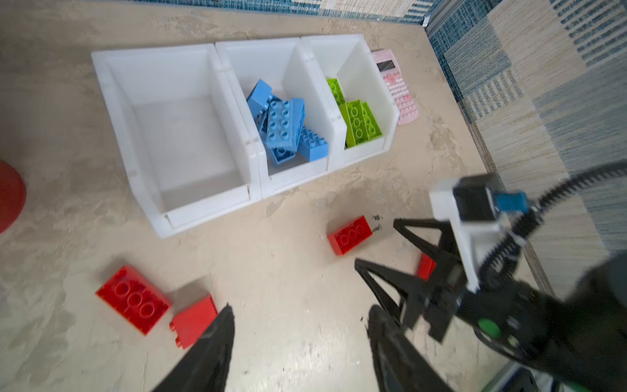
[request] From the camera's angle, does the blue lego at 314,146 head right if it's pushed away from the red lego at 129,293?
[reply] yes
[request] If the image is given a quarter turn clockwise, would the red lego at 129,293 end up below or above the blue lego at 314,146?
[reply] above
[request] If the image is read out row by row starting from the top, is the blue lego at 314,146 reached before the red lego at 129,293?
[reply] yes
